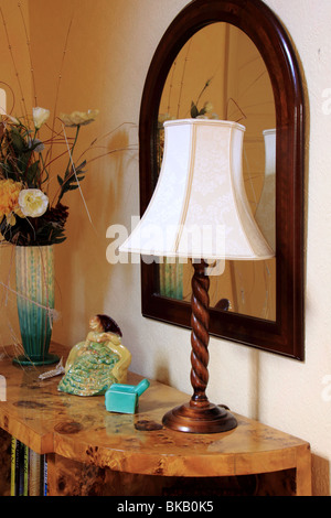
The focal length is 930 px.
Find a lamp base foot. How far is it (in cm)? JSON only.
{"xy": [200, 419], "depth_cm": 160.7}
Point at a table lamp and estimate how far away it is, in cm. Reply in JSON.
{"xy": [201, 238], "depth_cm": 150.0}
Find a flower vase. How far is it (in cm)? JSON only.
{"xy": [35, 302], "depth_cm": 201.7}
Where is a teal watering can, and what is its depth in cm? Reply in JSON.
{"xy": [125, 397], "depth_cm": 170.3}
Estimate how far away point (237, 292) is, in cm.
171.8
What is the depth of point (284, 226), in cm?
161.1
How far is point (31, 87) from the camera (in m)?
2.336
